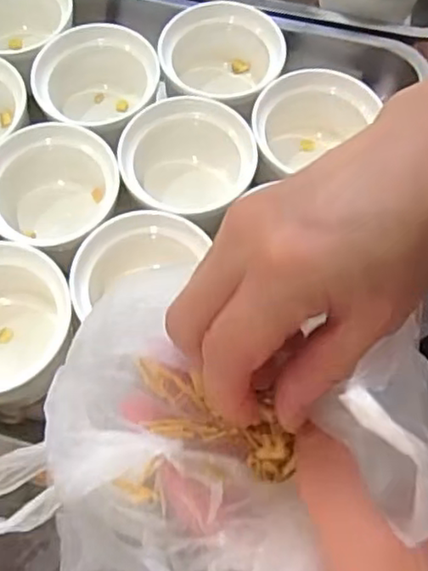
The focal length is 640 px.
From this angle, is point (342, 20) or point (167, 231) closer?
point (167, 231)

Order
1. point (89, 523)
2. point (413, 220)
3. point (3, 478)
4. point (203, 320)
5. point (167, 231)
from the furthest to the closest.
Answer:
point (167, 231) > point (3, 478) > point (89, 523) > point (203, 320) > point (413, 220)

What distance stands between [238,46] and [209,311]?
1.201 ft

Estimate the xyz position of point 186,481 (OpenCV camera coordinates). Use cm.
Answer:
(-1.1, 6.7, 23.7)

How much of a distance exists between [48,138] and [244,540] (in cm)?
31.9

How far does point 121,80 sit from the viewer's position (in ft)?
1.740

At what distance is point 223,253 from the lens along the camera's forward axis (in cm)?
22.1

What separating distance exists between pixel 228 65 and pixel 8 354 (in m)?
0.302

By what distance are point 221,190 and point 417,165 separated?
30.7cm

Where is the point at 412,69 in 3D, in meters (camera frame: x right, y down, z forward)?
(0.163, -0.179, 0.520)

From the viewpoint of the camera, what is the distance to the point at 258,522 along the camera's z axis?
9.11 inches

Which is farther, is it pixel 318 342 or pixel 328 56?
pixel 328 56

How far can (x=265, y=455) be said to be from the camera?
9.82 inches

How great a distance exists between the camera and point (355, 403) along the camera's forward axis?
186mm

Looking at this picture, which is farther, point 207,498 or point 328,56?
point 328,56

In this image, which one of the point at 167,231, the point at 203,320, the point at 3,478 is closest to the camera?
the point at 203,320

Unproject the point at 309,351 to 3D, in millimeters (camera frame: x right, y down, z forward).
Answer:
(32, 21, 227)

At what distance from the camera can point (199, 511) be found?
230mm

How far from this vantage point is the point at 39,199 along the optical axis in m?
0.494

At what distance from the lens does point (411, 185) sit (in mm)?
207

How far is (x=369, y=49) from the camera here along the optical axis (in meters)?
0.523

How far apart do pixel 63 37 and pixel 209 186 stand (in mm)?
166
